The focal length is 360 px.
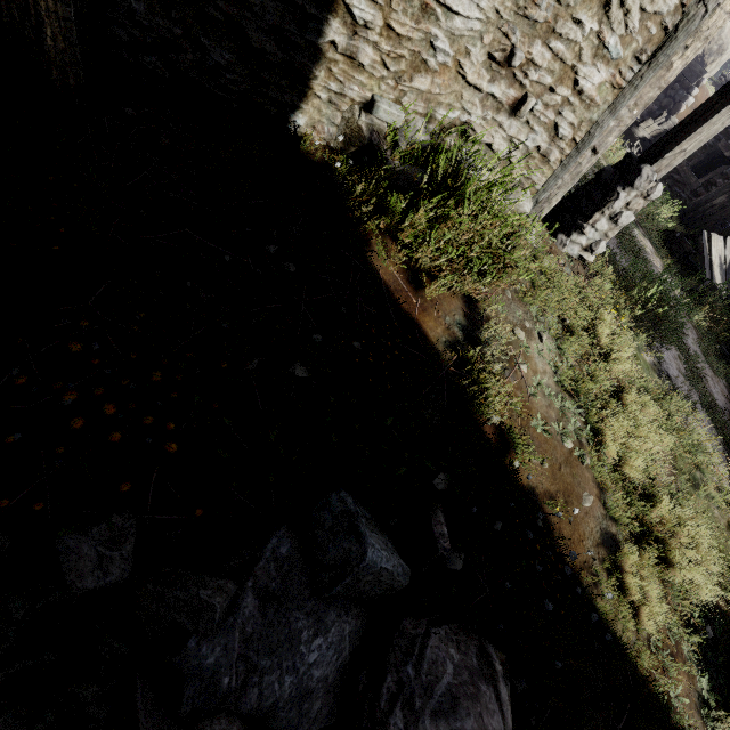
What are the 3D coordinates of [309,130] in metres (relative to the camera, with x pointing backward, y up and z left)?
(-3.16, 2.03, 0.48)

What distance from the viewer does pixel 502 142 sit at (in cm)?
384

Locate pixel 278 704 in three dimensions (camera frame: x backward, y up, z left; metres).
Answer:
(-1.40, -1.30, 0.33)

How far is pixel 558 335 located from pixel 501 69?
2.59 metres

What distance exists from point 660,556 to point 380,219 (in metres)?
3.95

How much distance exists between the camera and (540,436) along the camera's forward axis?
10.4 ft

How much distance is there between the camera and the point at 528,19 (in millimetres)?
2979

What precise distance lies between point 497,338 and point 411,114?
2.23m

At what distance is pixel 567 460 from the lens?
3.25 m

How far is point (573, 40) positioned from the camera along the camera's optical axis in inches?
125

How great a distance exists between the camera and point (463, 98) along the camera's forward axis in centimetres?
338

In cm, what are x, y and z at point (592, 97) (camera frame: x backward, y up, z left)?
(-367, 269, -229)

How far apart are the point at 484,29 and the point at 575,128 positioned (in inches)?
63.6

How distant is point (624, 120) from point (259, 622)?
211 inches

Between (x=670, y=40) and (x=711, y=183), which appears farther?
(x=711, y=183)

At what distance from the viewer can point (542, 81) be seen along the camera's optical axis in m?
3.41

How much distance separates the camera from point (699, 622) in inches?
130

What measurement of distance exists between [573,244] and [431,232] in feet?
10.4

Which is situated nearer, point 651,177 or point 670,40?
point 670,40

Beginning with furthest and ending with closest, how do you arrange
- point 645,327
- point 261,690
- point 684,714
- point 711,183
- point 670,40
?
point 711,183
point 645,327
point 670,40
point 684,714
point 261,690

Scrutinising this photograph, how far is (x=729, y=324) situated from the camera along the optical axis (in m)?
8.60

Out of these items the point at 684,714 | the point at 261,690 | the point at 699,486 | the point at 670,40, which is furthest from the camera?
the point at 699,486

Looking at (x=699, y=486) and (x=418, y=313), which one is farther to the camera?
(x=699, y=486)
